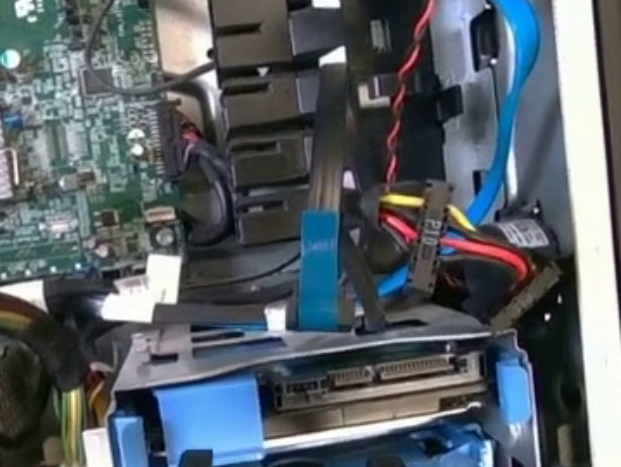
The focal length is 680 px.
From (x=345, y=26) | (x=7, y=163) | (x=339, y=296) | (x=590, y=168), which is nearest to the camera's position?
(x=339, y=296)

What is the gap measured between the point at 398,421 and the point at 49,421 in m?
0.159

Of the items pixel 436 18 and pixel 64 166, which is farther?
pixel 64 166

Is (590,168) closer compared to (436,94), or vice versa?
(590,168)

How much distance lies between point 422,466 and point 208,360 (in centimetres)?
7.4

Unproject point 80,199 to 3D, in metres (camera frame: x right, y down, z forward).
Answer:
(-0.103, -0.015, 0.298)

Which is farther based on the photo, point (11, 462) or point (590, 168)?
point (11, 462)

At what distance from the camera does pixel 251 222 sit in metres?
0.239

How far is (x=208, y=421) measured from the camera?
0.570 ft

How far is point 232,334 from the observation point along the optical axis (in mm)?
238

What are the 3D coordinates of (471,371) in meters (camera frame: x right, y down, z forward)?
(0.045, 0.039, 0.193)

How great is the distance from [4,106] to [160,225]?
8.6cm

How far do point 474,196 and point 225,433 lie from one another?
0.400ft

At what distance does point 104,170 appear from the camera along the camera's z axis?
300 mm

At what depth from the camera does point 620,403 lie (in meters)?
0.181

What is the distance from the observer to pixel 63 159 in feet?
0.973

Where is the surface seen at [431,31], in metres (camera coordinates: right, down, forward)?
(0.040, -0.068, 0.241)

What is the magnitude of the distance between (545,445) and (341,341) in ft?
0.208

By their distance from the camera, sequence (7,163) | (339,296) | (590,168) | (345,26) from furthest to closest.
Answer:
(7,163) → (345,26) → (590,168) → (339,296)

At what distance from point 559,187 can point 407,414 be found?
0.073m

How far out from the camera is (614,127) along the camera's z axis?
0.180 m

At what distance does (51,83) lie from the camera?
0.295 m

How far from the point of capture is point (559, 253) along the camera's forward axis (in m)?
0.202
